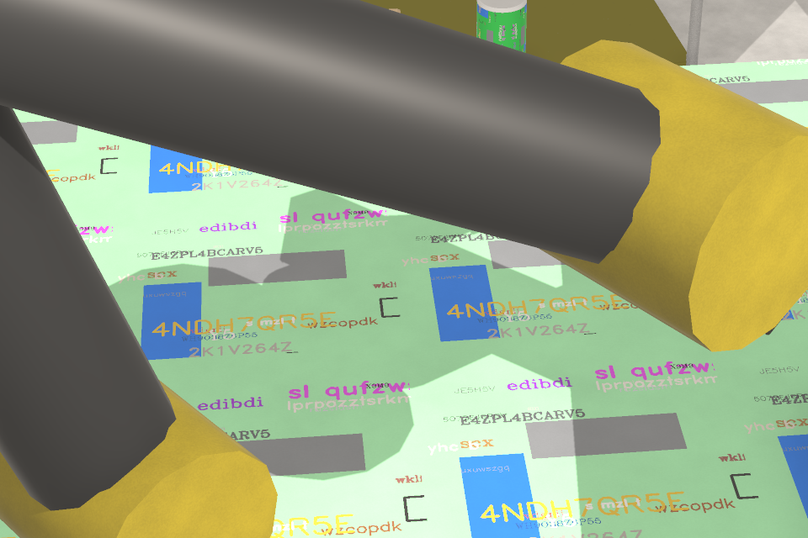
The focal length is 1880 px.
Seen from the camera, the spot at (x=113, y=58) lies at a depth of 0.540m.
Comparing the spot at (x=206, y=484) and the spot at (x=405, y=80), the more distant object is the spot at (x=206, y=484).
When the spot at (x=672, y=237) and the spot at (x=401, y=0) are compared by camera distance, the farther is the spot at (x=401, y=0).
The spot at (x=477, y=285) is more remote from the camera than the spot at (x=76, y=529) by 0.308m.
